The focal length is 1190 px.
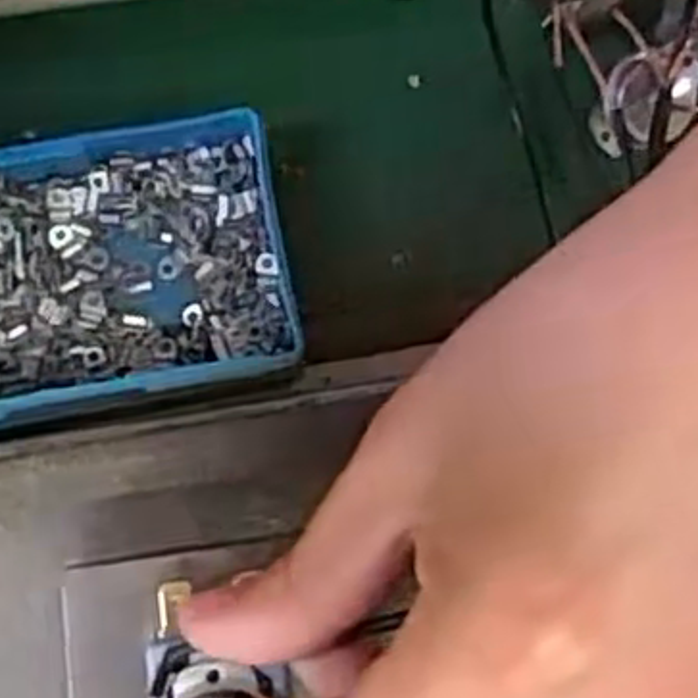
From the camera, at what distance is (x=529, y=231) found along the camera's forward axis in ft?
1.046

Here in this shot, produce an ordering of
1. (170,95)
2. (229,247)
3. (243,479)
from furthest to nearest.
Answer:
(170,95) → (229,247) → (243,479)

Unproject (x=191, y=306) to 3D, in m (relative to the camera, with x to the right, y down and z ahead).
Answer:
(-0.042, -0.011, 0.314)

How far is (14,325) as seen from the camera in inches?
12.22

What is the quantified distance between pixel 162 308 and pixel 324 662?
0.390 feet

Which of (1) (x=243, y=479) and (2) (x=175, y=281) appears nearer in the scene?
(1) (x=243, y=479)

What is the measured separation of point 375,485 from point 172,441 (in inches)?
3.70

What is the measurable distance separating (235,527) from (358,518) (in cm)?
7.7

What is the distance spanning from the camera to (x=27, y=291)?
1.027 ft

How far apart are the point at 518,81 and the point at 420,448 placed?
157mm

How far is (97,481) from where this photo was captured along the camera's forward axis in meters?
0.283

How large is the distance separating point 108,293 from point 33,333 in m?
0.022

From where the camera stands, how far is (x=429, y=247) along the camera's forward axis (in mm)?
329

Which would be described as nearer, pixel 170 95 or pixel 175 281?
pixel 175 281

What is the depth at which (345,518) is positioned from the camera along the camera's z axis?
21.2 centimetres

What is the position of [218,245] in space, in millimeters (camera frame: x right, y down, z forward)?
(-35, -28, 316)

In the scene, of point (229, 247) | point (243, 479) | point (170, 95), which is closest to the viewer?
point (243, 479)

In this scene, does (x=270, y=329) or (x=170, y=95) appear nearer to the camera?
(x=270, y=329)

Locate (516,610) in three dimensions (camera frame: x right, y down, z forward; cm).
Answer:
(2.4, 3.7, 17.1)

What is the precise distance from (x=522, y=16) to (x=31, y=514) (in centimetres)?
18.4

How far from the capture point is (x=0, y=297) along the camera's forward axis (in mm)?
312

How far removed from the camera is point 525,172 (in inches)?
12.66

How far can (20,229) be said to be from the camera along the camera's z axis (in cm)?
31.1
